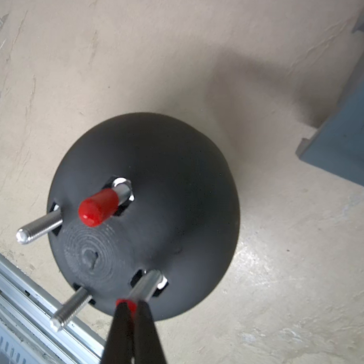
the red sleeve at (98, 208) depth estimate: 99 mm.
farther from lens, the surface at (233, 234) or the surface at (224, 314): The surface at (224, 314).
which nearer the surface at (124, 120) or the surface at (201, 349): The surface at (124, 120).
camera distance difference the surface at (210, 298) vs the surface at (88, 260): 124 mm.
camera-to-surface at (314, 178) distance: 206 mm.
